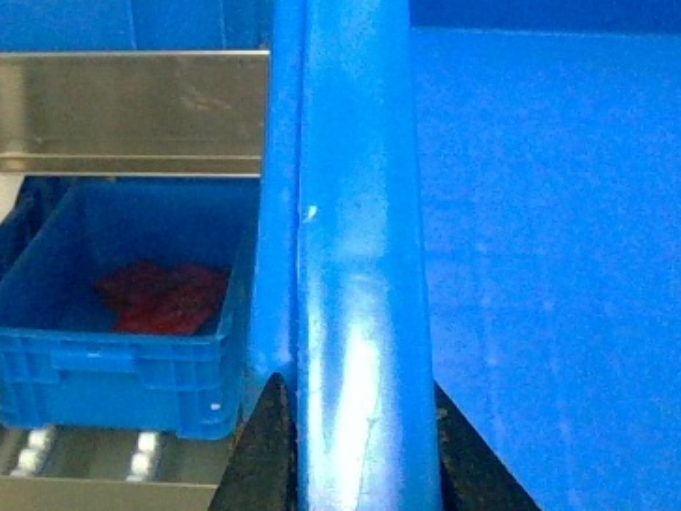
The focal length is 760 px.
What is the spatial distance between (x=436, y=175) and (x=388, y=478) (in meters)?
0.219

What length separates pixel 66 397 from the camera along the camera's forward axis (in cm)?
93.9

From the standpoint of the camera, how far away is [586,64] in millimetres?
316

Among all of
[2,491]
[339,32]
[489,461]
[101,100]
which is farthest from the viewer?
[2,491]

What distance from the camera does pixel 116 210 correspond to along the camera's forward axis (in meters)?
1.238

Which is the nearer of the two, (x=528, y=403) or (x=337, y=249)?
(x=337, y=249)

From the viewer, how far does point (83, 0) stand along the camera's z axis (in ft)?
1.730

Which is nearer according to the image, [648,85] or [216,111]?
[648,85]

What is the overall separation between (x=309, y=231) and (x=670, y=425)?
0.649ft

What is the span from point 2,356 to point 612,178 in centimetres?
80.8

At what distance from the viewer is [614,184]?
0.296 m

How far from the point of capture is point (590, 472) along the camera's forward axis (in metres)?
0.237

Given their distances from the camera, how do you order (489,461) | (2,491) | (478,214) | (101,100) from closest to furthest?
1. (489,461)
2. (478,214)
3. (101,100)
4. (2,491)

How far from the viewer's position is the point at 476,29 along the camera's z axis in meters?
0.318

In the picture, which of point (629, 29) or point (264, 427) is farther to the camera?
point (629, 29)

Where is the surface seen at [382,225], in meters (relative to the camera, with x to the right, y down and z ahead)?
(0.005, -0.004, 0.095)

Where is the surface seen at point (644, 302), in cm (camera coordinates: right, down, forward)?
(10.5, 1.6, 27.3)

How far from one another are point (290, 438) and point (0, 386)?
950 millimetres

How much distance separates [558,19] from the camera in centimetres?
31.5

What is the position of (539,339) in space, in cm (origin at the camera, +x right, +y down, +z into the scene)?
(6.6, 2.8, 26.0)

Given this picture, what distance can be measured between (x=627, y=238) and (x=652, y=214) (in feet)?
0.050

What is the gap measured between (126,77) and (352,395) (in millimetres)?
471

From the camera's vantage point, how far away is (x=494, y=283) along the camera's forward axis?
26.9 centimetres
